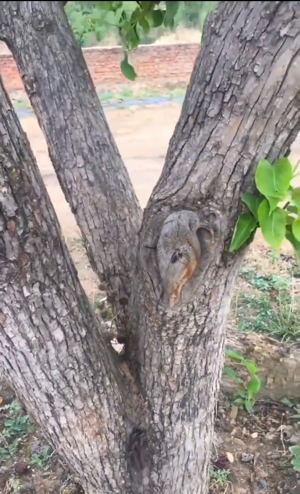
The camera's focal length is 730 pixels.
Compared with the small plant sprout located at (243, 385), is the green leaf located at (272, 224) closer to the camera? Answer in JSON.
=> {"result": true}
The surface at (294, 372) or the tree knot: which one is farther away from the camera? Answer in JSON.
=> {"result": "surface at (294, 372)"}
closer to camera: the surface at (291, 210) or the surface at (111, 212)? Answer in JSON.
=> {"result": "surface at (291, 210)"}
